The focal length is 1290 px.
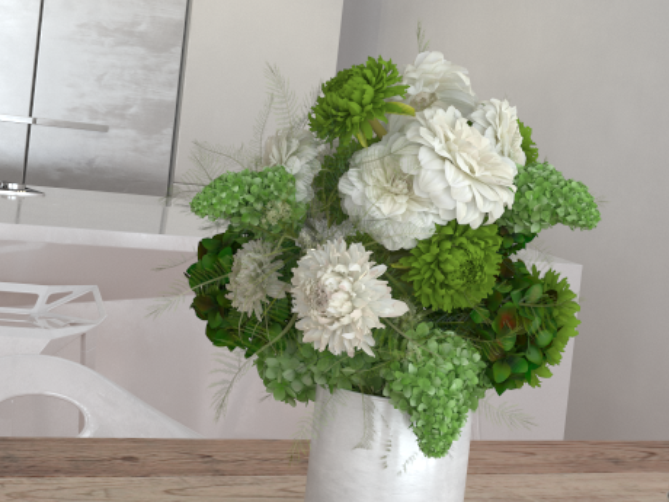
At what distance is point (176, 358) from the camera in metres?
2.91

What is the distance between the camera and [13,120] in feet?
14.6

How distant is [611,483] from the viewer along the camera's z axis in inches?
62.0

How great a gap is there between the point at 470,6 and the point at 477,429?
7.65ft

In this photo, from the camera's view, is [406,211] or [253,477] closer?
[406,211]

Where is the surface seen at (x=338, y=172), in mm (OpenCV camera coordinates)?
(2, -58, 947)

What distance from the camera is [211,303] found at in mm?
1051

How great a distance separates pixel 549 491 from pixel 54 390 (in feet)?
2.94

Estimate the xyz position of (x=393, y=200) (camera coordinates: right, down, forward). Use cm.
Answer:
(4, -4, 97)

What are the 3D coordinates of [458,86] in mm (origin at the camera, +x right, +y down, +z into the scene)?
(100, -132, 1040)

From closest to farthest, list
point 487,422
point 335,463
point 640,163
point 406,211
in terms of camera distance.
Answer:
point 406,211
point 335,463
point 487,422
point 640,163

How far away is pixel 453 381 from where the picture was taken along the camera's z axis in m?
0.99

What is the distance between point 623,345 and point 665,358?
18 centimetres

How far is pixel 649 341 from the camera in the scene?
3.81 metres

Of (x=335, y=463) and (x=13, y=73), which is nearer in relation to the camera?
(x=335, y=463)

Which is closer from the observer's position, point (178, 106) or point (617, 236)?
point (617, 236)

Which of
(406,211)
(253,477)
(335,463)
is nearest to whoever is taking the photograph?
(406,211)

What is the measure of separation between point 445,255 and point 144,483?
50 centimetres

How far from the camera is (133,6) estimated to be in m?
4.67

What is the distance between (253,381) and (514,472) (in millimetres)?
1474

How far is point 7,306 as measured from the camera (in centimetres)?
275

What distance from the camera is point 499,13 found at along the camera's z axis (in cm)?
455

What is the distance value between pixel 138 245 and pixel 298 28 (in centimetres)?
239
